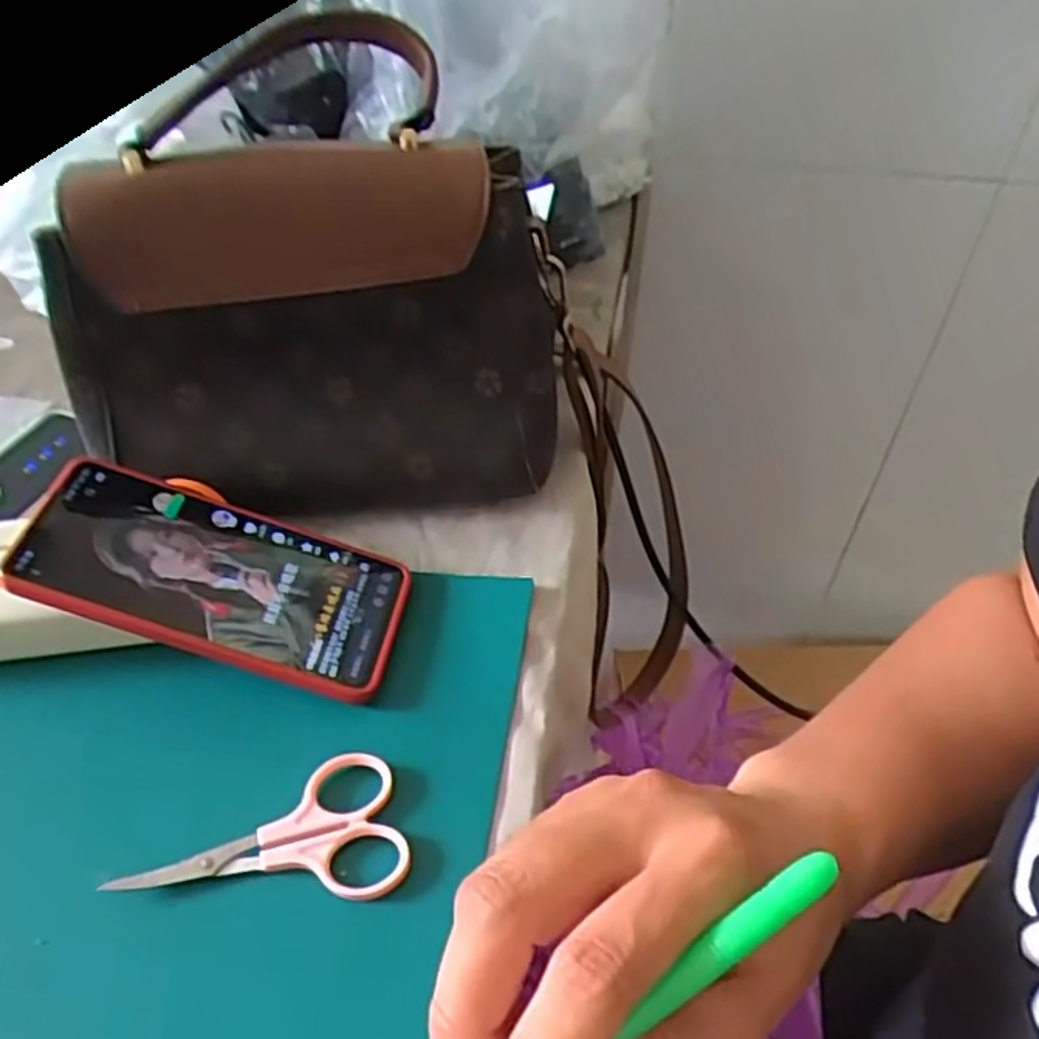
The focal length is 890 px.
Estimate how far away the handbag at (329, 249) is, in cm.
41.4
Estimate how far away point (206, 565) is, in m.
0.39
